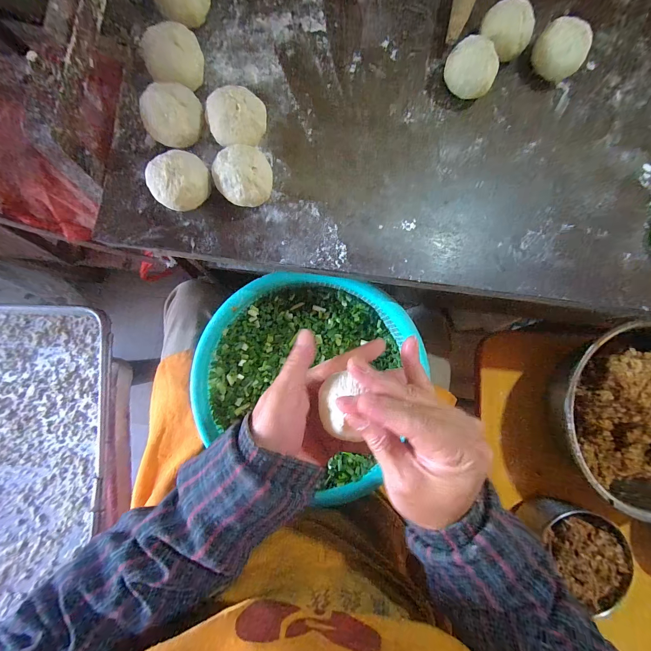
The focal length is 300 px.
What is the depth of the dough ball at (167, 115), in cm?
29.9
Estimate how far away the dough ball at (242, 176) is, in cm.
30.1
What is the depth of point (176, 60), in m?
0.279
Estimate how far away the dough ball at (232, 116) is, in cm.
30.4
